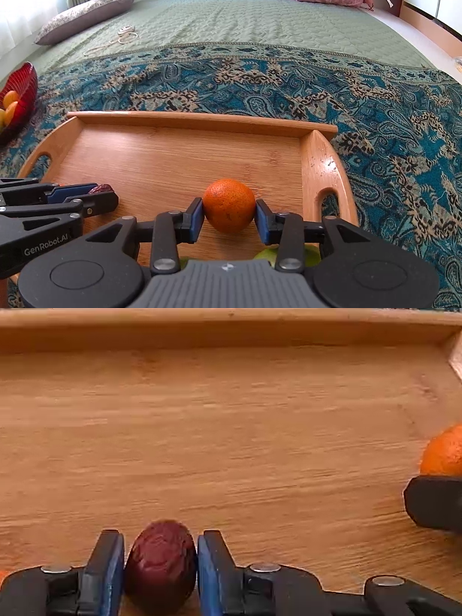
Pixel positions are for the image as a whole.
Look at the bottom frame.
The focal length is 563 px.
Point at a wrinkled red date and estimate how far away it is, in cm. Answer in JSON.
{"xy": [161, 566], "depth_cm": 14.6}
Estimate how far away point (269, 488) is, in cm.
20.8
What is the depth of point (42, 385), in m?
0.226
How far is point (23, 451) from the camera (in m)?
0.203
